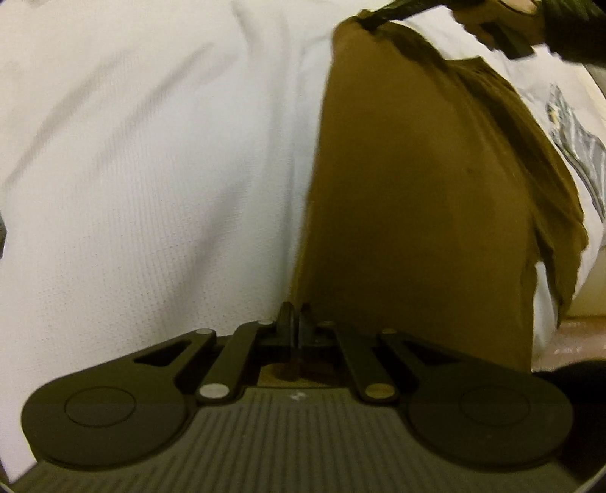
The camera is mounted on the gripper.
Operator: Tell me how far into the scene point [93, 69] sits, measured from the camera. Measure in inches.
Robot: 6.0 in
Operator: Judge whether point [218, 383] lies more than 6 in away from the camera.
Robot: no
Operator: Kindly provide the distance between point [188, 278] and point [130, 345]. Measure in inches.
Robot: 2.0 in
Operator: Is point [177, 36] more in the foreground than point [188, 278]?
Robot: no
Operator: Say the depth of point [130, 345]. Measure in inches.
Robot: 4.9 in
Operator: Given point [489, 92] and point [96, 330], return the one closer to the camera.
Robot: point [96, 330]
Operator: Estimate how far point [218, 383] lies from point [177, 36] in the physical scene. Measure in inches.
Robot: 10.2 in
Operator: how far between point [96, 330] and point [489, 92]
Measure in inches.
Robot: 19.2 in
